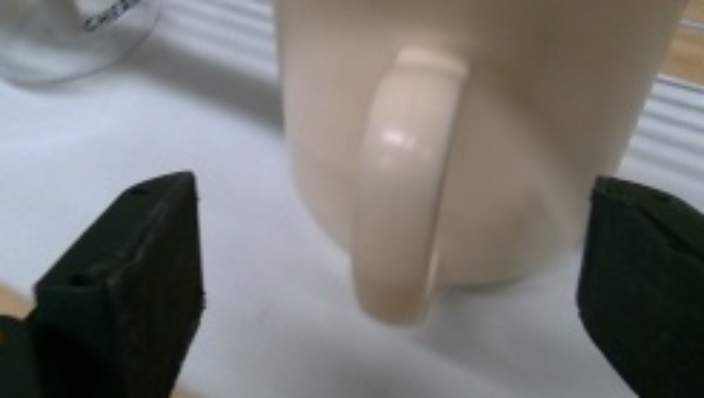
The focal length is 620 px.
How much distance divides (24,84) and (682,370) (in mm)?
209

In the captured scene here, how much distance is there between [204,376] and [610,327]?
0.091 metres

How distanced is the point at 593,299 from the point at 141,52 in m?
0.175

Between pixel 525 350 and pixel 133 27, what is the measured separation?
0.152 m

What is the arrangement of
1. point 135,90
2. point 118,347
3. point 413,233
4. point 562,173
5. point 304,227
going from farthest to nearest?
point 135,90, point 304,227, point 562,173, point 413,233, point 118,347

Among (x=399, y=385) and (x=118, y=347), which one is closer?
(x=118, y=347)

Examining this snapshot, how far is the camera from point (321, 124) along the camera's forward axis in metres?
0.128

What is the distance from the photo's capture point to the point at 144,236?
0.079m

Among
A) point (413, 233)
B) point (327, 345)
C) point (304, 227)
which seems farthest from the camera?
point (304, 227)

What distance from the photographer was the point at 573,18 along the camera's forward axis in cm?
9.6

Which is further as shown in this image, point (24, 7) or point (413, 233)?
point (24, 7)

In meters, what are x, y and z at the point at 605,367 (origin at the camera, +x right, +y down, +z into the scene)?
(0.057, 0.038, 0.140)

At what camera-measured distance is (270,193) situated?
17.4 cm

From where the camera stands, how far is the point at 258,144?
0.609 ft

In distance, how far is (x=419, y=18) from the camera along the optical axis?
0.320 feet

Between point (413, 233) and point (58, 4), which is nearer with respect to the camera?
point (413, 233)

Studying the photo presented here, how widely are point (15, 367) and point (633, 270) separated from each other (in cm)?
7.6

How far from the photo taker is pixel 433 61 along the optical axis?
0.323 ft

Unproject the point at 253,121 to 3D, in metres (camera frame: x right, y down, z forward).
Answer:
(-0.031, -0.024, 0.191)

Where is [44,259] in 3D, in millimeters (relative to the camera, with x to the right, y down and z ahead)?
(-83, 16, 164)

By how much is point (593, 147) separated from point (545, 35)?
0.035 meters

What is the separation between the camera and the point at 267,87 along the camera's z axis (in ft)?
0.658

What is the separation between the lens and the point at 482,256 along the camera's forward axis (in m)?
0.139
